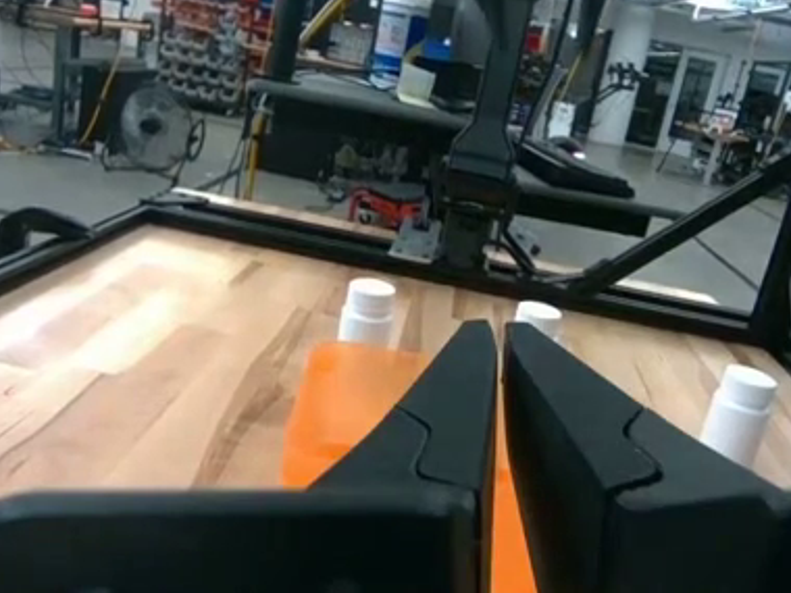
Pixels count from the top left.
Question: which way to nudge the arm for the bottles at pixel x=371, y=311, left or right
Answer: left

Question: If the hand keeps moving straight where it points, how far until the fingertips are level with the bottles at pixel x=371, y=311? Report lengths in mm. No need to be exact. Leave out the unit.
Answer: 350

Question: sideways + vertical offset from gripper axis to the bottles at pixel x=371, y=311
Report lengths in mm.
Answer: left: 61; down: 167

